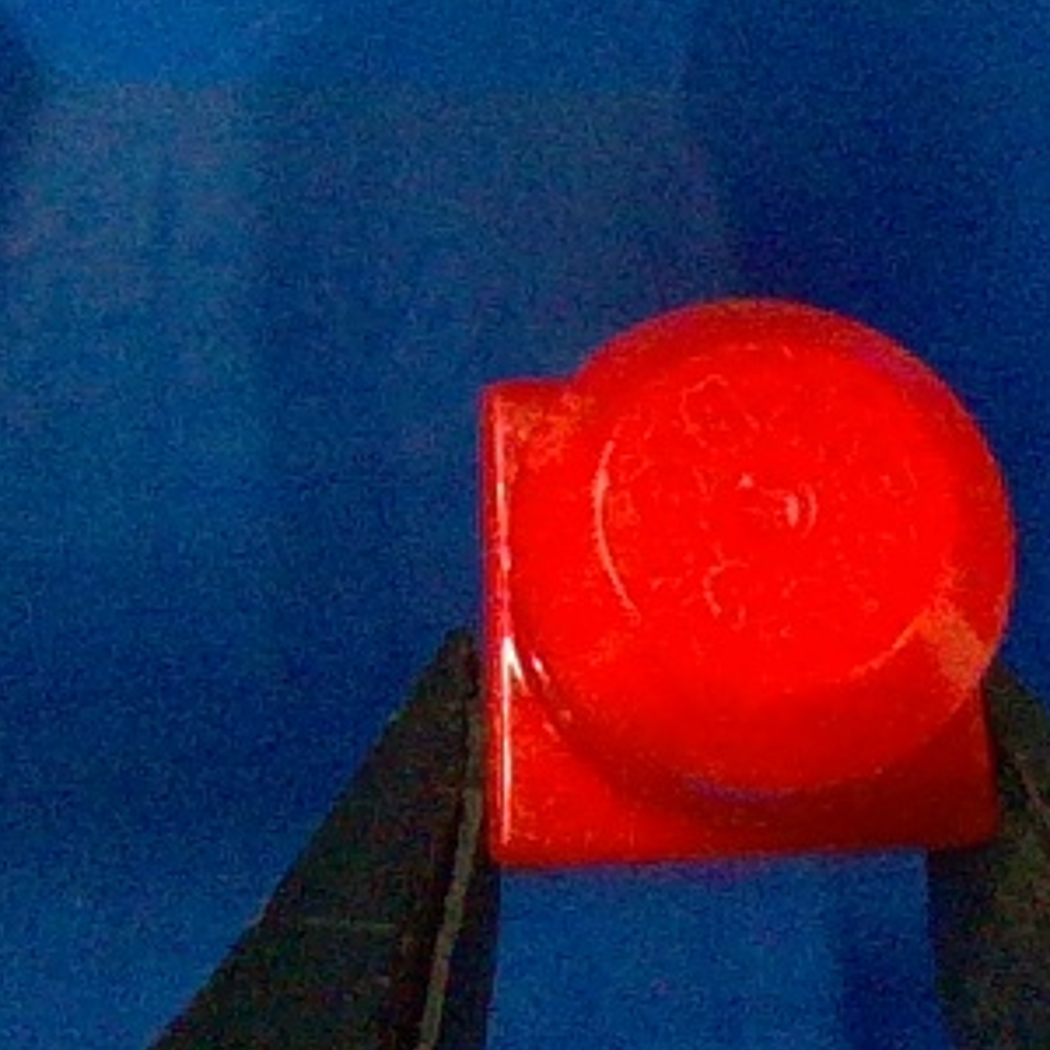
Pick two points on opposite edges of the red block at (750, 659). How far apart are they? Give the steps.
True size ≈ 3.3 cm
Endpoints: (750, 302), (750, 859)
Size in pixels = 859 − 302 = 557 px
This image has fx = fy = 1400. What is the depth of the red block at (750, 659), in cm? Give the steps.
Distance from the camera = focal length × true size ÷ size in pixels = 1400 × 3.3 ÷ 557 = 8.3 cm
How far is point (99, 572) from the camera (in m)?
0.362
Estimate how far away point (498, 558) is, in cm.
8.3
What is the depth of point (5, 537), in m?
0.366
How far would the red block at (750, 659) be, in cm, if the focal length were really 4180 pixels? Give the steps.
Distance from the camera = focal length × true size ÷ size in pixels = 4180 × 3.3 ÷ 557 = 24.8 cm
